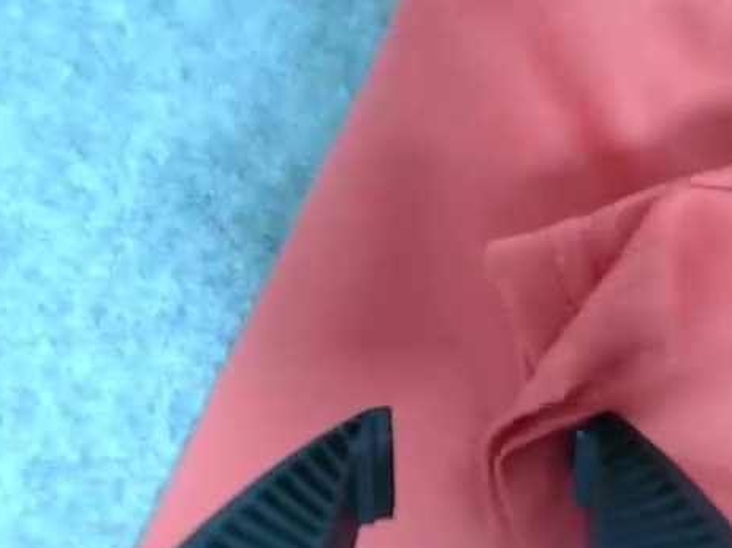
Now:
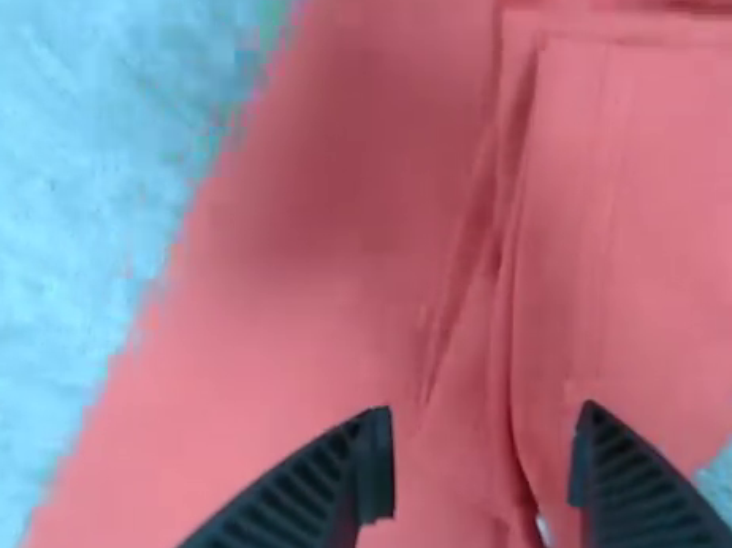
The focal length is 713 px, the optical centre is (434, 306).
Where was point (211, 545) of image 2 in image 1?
on the gripper
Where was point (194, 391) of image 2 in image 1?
hidden
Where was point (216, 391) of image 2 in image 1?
hidden
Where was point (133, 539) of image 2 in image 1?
out of view
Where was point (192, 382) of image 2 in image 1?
hidden
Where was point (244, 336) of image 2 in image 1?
hidden
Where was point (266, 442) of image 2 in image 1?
out of view
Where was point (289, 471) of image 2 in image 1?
on the gripper
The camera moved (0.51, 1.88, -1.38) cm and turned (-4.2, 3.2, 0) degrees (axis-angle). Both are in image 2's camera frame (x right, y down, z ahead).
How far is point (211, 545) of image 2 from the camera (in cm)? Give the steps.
In image 1: it moves with the camera, so can't triangulate
Estimated depth ≈ 9.3 cm
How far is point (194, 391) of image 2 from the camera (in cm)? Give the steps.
In image 1: hidden, so can't triangulate
Estimated depth ≈ 19.1 cm
